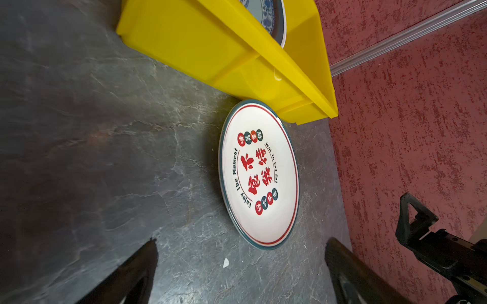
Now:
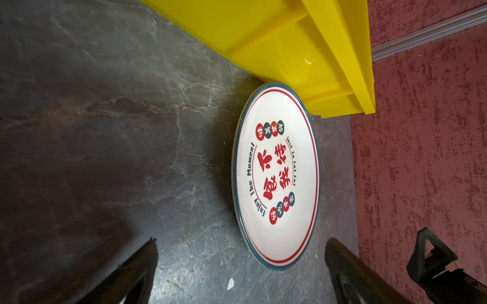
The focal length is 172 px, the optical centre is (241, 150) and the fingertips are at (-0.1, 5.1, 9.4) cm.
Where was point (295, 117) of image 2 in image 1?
[271, 125]
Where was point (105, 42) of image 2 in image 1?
[123, 85]
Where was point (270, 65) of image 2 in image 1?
[244, 86]
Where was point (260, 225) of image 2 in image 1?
[248, 214]
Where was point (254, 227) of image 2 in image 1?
[243, 216]
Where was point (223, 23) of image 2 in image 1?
[204, 63]
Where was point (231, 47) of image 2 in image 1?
[212, 77]
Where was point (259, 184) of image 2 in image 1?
[243, 181]
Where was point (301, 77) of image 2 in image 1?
[272, 94]
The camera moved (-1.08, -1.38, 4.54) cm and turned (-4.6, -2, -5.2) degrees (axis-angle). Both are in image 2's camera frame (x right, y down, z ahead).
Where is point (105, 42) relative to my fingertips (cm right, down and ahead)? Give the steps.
Match in image 1: (123, 85)
Lens distortion: small
Corrected for the turn = (123, 85) rotated by (4.6, 2, 5.2) degrees = (135, 60)
Disparity in x = 135 - 105 = 30 px
Pixels from centre = 135 - 241 = -106 px
Depth = (focal length * move right - pixels from centre * move ahead) / disparity = (172 * (-1.08) - (-106) * 4.54) / 30 = (-185.76 - (-481.24)) / 30 = 295.48 / 30 = 9.8 cm
Right of the camera ~ -7.8 cm
Down from the camera ~ -5.8 cm
Offset = (right, down, depth) - fingertips = (-7.8, -5.8, 9.8) - (-0.1, 5.1, 9.4) = (-7.7, -10.9, 0.4) cm
Would closing now pinch that exact spot? no
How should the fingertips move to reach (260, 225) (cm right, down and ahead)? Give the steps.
Match in image 1: (248, 214)
Lens distortion: small
Corrected for the turn = (248, 214) rotated by (4.6, 2, 5.2) degrees = (249, 199)
Disparity in y = 199 - 225 = -26 px
Pixels from centre = 199 - 150 = 49 px
Depth = (focal length * move down - pixels from centre * move ahead) / disparity = (172 * (-1.38) - 49 * 4.54) / (-26) = (-237.36 - 222.46) / (-26) = -459.82 / (-26) = 17.7 cm
Right of the camera ~ 1.9 cm
Down from the camera ~ 7.2 cm
Offset = (right, down, depth) - fingertips = (1.9, 7.2, 17.7) - (-0.1, 5.1, 9.4) = (2.0, 2.1, 8.3) cm
Would closing now pinch that exact spot? no
